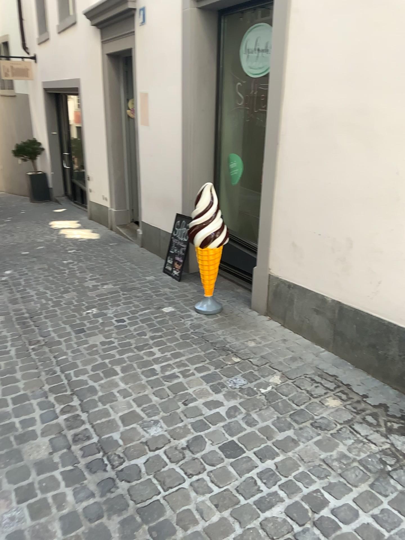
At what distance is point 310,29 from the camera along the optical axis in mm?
2461

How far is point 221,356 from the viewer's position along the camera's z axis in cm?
270

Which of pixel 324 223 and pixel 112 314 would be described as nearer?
pixel 324 223

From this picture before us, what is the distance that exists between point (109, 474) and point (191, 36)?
132 inches

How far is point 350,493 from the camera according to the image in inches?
66.2

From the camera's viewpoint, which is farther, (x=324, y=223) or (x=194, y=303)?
(x=194, y=303)

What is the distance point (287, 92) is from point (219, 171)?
1.57m

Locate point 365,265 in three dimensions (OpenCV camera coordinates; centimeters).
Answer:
(84, -1, 235)

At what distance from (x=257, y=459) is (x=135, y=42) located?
4.50 metres

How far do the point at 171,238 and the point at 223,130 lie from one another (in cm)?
111

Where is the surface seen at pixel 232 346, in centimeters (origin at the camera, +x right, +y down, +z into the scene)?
(18, 49, 283)

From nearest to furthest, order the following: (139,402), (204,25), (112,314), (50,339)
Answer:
(139,402) → (50,339) → (112,314) → (204,25)

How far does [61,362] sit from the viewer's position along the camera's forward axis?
2.67 metres

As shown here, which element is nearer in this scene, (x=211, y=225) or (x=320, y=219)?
(x=320, y=219)

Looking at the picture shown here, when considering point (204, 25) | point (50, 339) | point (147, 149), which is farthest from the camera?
point (147, 149)

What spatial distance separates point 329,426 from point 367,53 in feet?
5.77

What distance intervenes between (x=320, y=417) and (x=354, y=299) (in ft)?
2.25

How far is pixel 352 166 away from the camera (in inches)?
91.5

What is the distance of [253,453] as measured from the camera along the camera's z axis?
1.90 meters

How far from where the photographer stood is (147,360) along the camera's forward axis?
8.77 ft

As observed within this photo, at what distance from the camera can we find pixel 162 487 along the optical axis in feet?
5.73

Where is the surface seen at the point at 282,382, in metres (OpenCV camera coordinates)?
(0.42, 0.60, 2.40)

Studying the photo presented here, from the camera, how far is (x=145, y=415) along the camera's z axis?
7.11 feet
